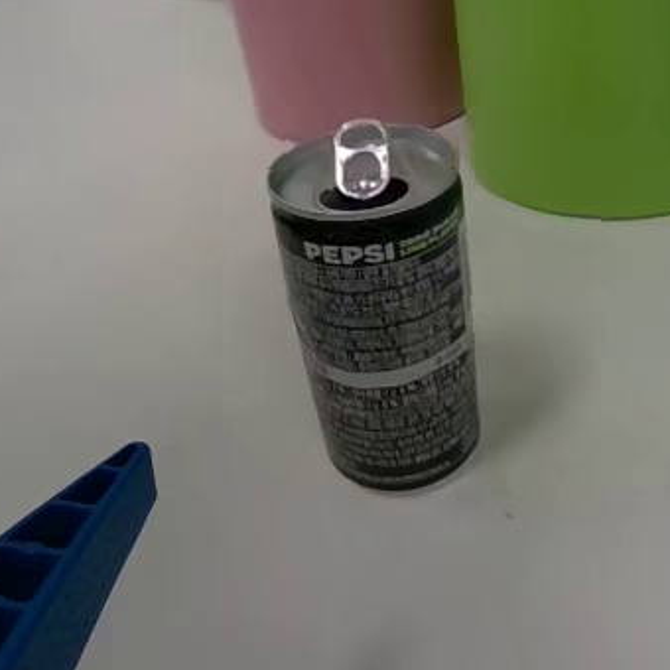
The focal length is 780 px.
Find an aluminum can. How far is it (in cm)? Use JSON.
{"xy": [377, 322], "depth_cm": 20.4}
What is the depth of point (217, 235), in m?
0.386
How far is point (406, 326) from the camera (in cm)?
20.7
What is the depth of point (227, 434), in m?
0.271
